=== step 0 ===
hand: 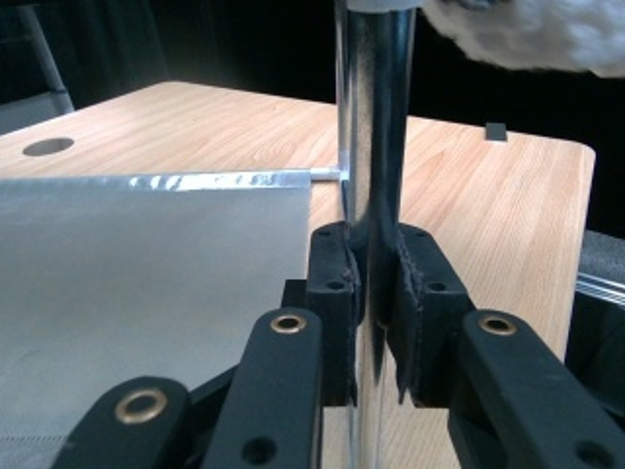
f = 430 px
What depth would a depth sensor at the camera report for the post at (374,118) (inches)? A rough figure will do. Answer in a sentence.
The estimated depth of the post at (374,118) from the camera is 3 inches.

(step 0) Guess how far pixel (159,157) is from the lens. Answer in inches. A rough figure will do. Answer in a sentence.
The distance between the lens and pixel (159,157) is 17 inches.

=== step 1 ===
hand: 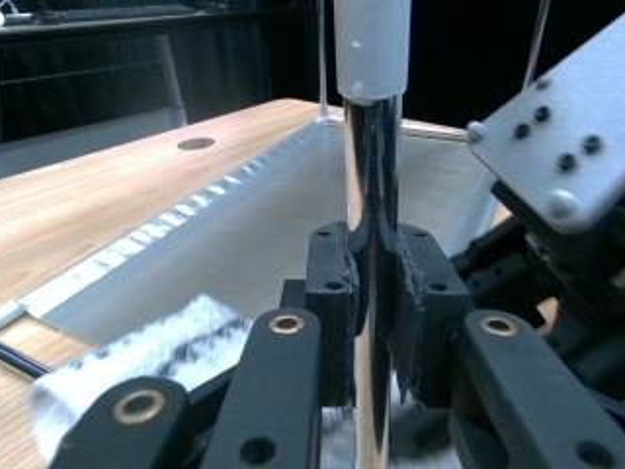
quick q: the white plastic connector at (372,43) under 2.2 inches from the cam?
No

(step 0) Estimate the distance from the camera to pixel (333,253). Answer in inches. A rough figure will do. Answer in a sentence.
The scene depth at pixel (333,253) is 4 inches.

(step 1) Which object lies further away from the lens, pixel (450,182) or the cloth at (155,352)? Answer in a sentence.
Seen from the camera, of pixel (450,182) and the cloth at (155,352) the further one is pixel (450,182).

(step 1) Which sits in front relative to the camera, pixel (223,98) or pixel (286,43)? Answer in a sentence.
Of pixel (223,98) and pixel (286,43), the lower depth value goes to pixel (286,43).

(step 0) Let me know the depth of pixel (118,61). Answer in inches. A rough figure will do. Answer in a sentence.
The photo places pixel (118,61) at a depth of 79 inches.

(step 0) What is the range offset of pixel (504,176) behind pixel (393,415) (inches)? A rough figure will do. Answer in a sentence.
The extra depth of pixel (504,176) over pixel (393,415) is 7 inches.

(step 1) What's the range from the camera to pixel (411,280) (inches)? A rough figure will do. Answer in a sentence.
In camera coordinates, pixel (411,280) has a depth of 3 inches.

